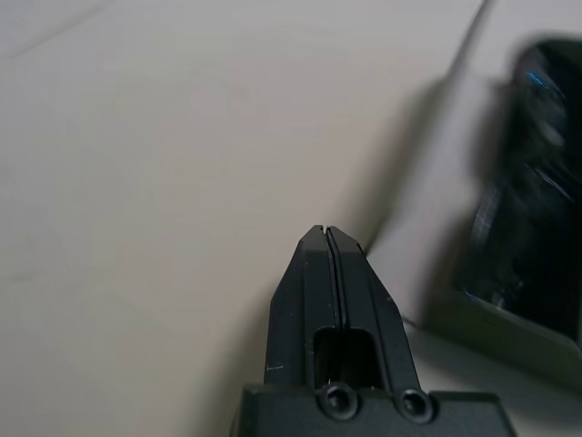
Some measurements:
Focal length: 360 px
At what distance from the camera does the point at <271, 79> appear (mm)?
212mm.
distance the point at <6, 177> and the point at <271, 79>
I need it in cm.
15.6cm.
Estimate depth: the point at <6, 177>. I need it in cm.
19.2cm.
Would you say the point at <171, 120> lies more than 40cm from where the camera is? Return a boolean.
False
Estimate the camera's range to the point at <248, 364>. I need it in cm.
11.9cm.
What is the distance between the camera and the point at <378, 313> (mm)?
84mm.
